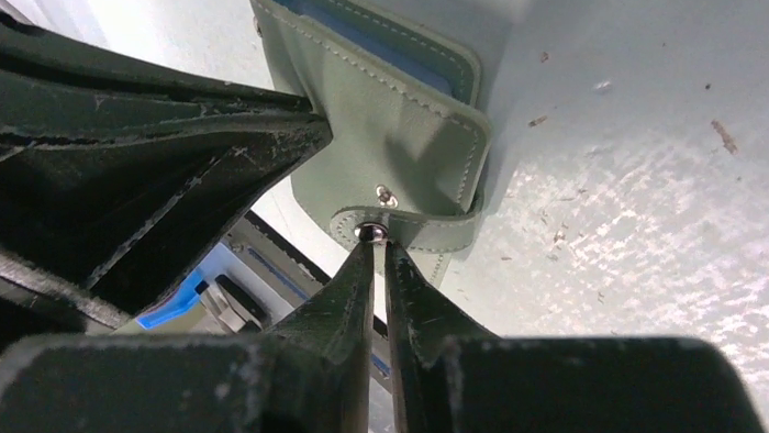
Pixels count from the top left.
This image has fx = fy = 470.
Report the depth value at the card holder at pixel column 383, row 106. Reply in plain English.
Depth: 120 millimetres.

